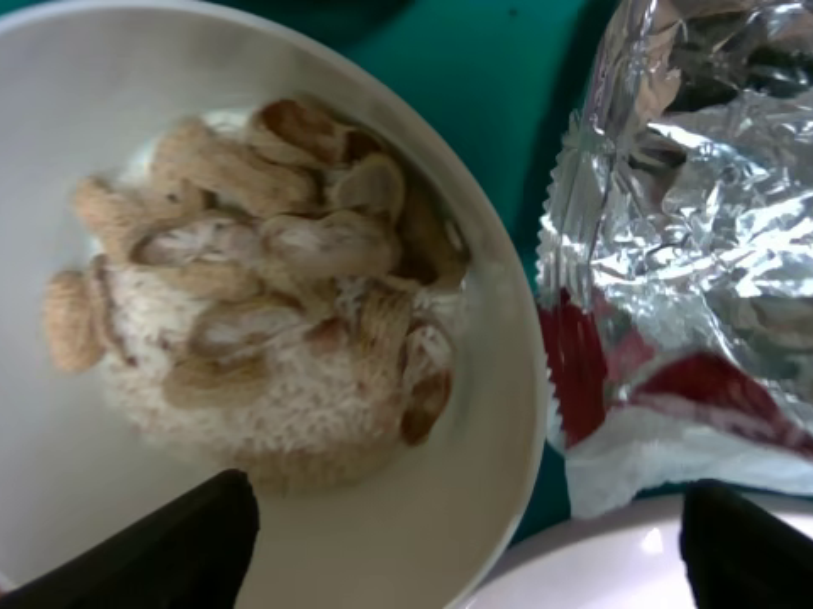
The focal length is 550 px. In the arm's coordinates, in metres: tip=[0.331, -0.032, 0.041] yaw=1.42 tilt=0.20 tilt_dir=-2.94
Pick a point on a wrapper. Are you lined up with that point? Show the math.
Wrapper: pixel (776, 251)
Where the gripper would land: (473, 444)
Gap right in the picture ≈ 0.049 m
Gap up in the picture ≈ 0.043 m
Picture right, in the arm's axes = (cos(yaw), sin(yaw)) = (cos(1.42), sin(1.42)) = (0.150, 0.989)
Picture up, in the arm's axes = (-sin(yaw), cos(yaw)) = (-0.989, 0.150)
Move = gap right * picture right + gap up * picture up = 0.049 * (0.150, 0.989) + 0.043 * (-0.989, 0.150) = (-0.035, 0.055) m
Target = tip + move = (0.331, -0.032) + (-0.035, 0.055) = (0.296, 0.023) m
Length of the move = sqrt((-0.035)^2 + 0.055^2) = 0.065 m
Lined up (within 0.02 m)? 0.065 >= 0.02, so no
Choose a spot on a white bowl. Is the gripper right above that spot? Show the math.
White bowl: pixel (68, 82)
Where the gripper would land: (473, 444)
Gap right in the picture ≈ -0.065 m
Gap up in the picture ≈ 0.068 m
Picture right, in the arm's axes = (cos(yaw), sin(yaw)) = (cos(1.42), sin(1.42)) = (0.150, 0.989)
Picture up, in the arm's axes = (-sin(yaw), cos(yaw)) = (-0.989, 0.150)
Move = gap right * picture right + gap up * picture up = -0.065 * (0.150, 0.989) + 0.068 * (-0.989, 0.150) = (-0.077, -0.054) m
Target = tip + move = (0.331, -0.032) + (-0.077, -0.054) = (0.254, -0.086) m
Length of the move = sqrt((-0.077)^2 + (-0.054)^2) = 0.094 m
Lined up (within 0.02 m)? 0.094 >= 0.02, so no
